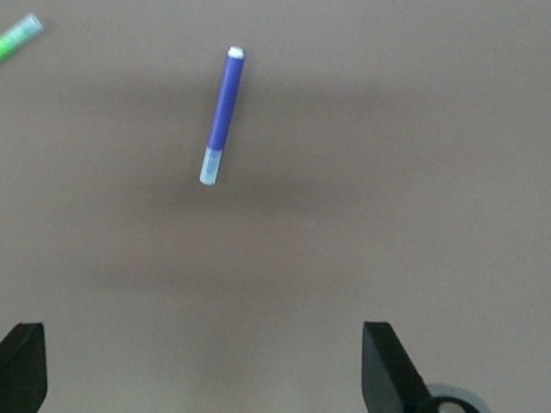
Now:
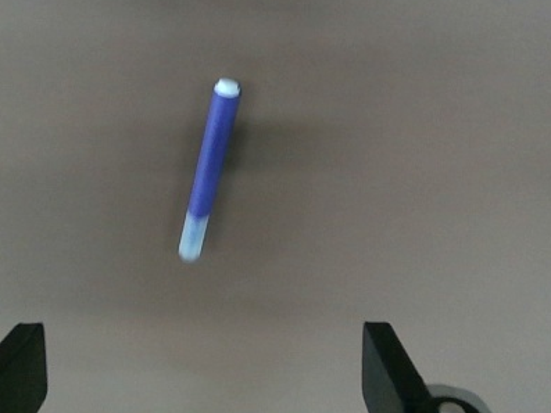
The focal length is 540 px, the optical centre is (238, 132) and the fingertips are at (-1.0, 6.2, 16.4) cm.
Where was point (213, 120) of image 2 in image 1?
[226, 74]
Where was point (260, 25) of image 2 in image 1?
[257, 12]
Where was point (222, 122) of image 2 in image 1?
[233, 76]
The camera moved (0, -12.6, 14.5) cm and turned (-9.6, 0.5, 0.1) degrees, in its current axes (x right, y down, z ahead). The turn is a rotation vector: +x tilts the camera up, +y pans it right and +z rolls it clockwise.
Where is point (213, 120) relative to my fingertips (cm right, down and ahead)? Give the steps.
In image 1: (226, 74)
Lens distortion: small
With the camera's turn undone = (226, 74) rotated by (9.6, -0.5, -0.1) degrees = (221, -20)
Disparity in y = -20 − 120 = -140 px
Pixels from centre = -20 − 132 = -152 px
Depth = (focal length × move down − pixels from centre × move ahead) ÷ disparity = (540 × (-12.6) − (-152) × 14.5) ÷ (-140) = (-6804 − (-2204)) ÷ (-140) = -4600 ÷ (-140) = 32.9 cm
Right of the camera = (x − centre x) × depth ÷ focal length = (213 − 238) × 32.9 ÷ 540 = -1.5 cm
Down from the camera = (y − centre y) × depth ÷ focal length = (120 − 132) × 32.9 ÷ 540 = -0.7 cm
From the fingertips = (right, down, depth) − fingertips = (-1.5, -0.7, 32.9) − (-1.0, 6.2, 16.4) = (-0.5, -6.9, 16.5) cm
Between the fingers? no
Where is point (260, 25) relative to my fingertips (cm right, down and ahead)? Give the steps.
In image 1: (257, 12)
Lens distortion: small
With the camera's turn undone = (257, 12) rotated by (9.6, -0.5, -0.1) degrees = (253, -88)
Disparity in y = -88 − 25 = -113 px
Pixels from centre = -88 − 132 = -220 px
Depth = (focal length × move down − pixels from centre × move ahead) ÷ disparity = (540 × (-12.6) − (-220) × 14.5) ÷ (-113) = (-6804 − (-3190)) ÷ (-113) = -3614 ÷ (-113) = 32.0 cm
Right of the camera = (x − centre x) × depth ÷ focal length = (260 − 238) × 32.0 ÷ 540 = 1.3 cm
Down from the camera = (y − centre y) × depth ÷ focal length = (25 − 132) × 32.0 ÷ 540 = -6.3 cm
From the fingertips = (right, down, depth) − fingertips = (1.3, -6.3, 32.0) − (-1.0, 6.2, 16.4) = (2.3, -12.5, 15.6) cm
Between the fingers? no
